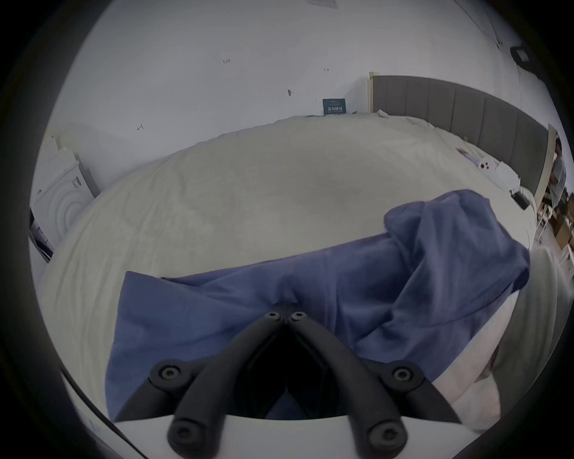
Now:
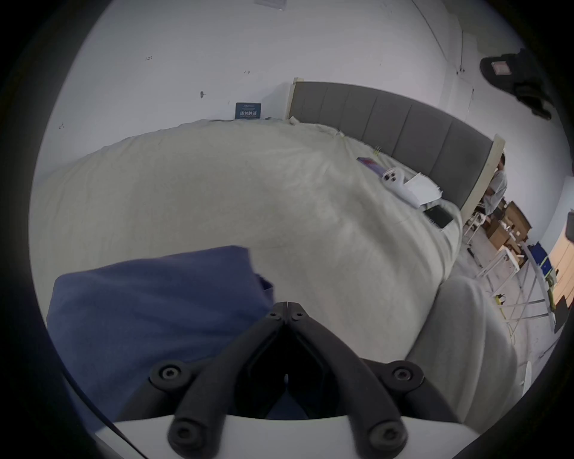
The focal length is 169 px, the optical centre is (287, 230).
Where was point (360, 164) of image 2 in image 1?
[459, 154]
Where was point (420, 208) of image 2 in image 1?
[509, 193]
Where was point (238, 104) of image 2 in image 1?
[324, 100]
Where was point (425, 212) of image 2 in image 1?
[512, 196]
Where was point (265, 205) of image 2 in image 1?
[427, 183]
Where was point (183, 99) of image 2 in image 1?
[272, 97]
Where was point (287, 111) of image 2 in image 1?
[370, 105]
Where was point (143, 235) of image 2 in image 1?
[353, 199]
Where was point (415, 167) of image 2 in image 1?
[498, 156]
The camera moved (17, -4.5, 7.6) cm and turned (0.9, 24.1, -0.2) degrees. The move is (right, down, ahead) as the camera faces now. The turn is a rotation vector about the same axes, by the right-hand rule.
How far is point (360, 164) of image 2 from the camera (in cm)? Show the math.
Match in image 1: (459, 154)
Lens distortion: too large to triangulate
Depth by eye ≈ 46.4 cm
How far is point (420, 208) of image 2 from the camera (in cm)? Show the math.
Match in image 1: (509, 193)
Lens distortion: too large to triangulate
Depth by eye ≈ 35.7 cm
